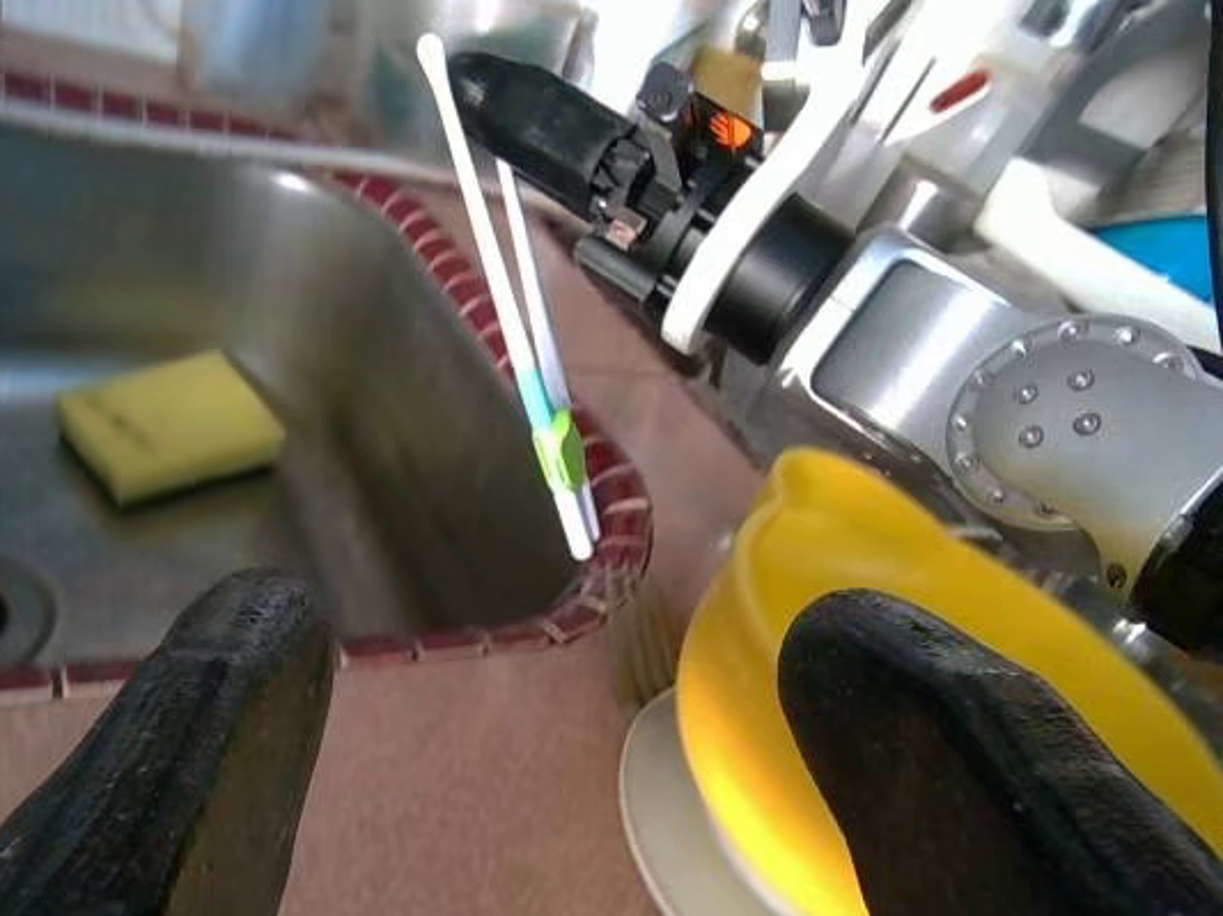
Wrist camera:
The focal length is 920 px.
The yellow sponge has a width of 93 mm.
